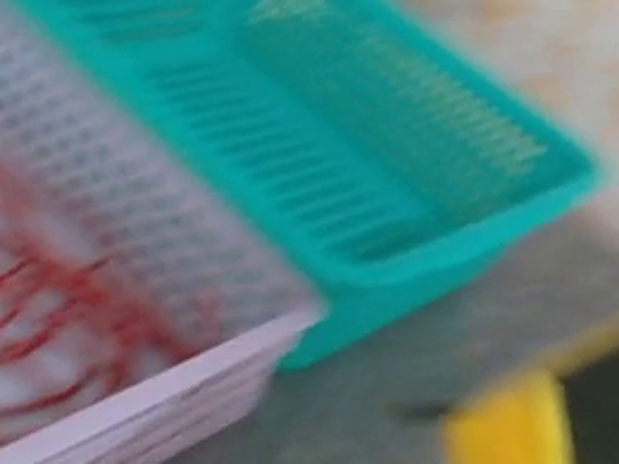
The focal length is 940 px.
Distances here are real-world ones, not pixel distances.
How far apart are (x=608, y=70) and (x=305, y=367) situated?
39.2cm

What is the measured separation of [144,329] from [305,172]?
20.8 cm

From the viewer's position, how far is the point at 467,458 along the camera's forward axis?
201mm

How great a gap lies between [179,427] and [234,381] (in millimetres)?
30

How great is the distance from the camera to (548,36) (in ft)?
2.50

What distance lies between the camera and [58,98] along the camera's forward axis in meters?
0.50

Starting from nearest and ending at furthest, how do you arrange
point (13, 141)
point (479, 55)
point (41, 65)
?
point (41, 65) → point (13, 141) → point (479, 55)

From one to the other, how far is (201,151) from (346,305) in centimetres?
9.7

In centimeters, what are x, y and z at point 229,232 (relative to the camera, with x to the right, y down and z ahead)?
(-3.6, 0.1, 43.5)

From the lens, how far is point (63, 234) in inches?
20.09

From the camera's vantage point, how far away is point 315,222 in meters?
0.60

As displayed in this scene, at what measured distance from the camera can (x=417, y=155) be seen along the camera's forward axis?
0.64 metres

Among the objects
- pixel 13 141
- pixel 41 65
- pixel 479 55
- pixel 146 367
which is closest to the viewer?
pixel 146 367

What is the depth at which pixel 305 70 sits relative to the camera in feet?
2.26

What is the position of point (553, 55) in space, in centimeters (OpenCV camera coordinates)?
(20.1, -14.4, 76.5)

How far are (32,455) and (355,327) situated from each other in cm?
21.3

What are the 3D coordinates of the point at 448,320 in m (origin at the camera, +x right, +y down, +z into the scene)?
(0.086, 0.054, 0.569)

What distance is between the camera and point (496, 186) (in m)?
0.61

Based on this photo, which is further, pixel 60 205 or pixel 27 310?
pixel 60 205

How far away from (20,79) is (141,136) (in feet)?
0.33

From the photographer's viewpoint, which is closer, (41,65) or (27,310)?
(27,310)

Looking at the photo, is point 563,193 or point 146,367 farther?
point 563,193

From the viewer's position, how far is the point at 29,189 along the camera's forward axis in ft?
1.74
